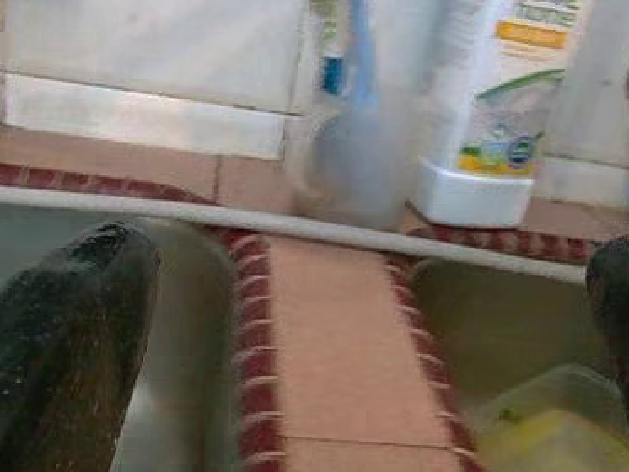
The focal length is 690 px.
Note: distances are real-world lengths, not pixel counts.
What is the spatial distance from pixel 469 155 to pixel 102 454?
1.178 ft

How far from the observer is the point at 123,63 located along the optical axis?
0.446 metres

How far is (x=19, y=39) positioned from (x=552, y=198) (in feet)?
1.297

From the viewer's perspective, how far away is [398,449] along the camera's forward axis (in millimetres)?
249

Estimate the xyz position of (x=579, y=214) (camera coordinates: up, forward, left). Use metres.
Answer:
(0.016, 0.497, -0.194)

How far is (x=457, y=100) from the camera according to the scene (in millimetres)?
402

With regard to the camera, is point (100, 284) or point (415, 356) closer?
point (100, 284)

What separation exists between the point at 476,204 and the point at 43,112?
0.963 feet

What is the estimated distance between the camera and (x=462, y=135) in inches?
16.01

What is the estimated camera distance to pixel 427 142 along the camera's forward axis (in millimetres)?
423

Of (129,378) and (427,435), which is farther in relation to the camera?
(427,435)

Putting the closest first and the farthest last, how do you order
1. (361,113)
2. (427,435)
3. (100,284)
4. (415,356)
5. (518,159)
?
(100,284) < (427,435) < (415,356) < (361,113) < (518,159)

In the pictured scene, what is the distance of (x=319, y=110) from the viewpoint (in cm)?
36.9

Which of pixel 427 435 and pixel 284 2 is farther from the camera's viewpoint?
pixel 284 2

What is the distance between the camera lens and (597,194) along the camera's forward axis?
520 millimetres

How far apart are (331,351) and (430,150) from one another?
175 mm

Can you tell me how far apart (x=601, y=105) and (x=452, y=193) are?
0.156 metres

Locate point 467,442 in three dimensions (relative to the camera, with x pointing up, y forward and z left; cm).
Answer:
(-7.9, 26.1, -5.9)

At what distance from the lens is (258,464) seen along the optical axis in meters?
0.235

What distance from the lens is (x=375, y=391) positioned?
0.907ft

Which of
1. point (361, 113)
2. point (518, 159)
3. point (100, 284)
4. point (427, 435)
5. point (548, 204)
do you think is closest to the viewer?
point (100, 284)

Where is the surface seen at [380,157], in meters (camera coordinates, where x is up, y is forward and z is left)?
(0.044, 0.378, -0.037)

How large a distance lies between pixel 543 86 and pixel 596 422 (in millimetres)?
228
